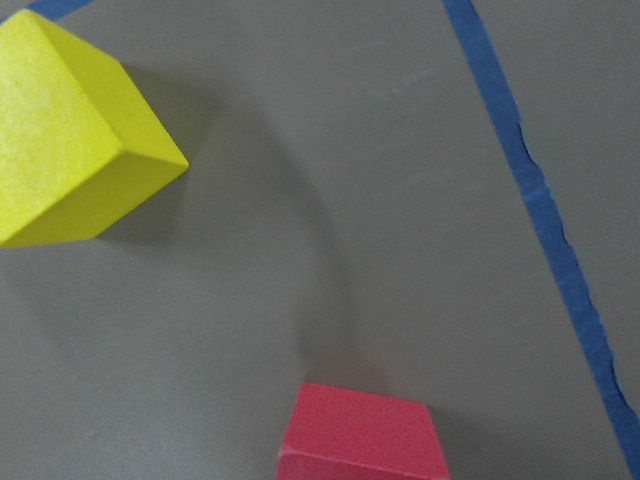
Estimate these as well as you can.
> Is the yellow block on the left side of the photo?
Yes, it is.
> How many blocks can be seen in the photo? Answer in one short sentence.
There are two blocks.
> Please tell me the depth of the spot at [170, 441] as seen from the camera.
Around 18.9 cm
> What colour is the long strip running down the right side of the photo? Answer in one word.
Blue
